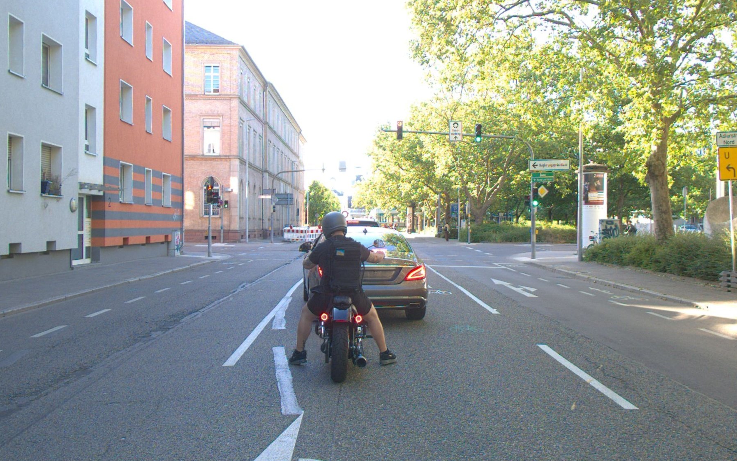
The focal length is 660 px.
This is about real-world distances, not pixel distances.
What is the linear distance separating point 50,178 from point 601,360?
1602cm

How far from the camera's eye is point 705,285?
53.5ft

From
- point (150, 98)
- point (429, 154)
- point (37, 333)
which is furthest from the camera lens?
point (429, 154)

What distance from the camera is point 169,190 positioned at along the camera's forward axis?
96.8 ft

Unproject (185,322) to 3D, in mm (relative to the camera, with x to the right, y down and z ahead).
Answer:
(-2936, 1392, 10661)

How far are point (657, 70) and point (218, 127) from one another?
118ft

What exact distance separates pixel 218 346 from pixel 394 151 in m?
67.0

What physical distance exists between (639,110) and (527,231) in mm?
33390

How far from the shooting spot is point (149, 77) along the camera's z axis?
26.4 meters

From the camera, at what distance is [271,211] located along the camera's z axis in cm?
6356

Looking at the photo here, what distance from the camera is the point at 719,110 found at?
21.5 meters

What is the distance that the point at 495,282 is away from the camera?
17.9m

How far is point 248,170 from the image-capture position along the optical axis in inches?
1913

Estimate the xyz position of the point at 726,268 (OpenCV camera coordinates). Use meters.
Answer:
(8.67, 0.88, 16.01)

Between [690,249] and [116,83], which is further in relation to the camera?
[116,83]

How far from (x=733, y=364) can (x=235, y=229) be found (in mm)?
42771

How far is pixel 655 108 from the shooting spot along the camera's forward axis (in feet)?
68.6

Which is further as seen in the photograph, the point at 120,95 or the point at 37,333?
the point at 120,95

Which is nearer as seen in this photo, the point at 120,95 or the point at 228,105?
the point at 120,95

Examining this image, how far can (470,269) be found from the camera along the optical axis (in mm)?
23031

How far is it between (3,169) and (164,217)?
505 inches

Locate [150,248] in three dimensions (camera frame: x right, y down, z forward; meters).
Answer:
(-8.87, 0.72, 27.03)

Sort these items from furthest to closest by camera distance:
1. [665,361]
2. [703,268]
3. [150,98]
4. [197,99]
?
[197,99] > [150,98] > [703,268] > [665,361]
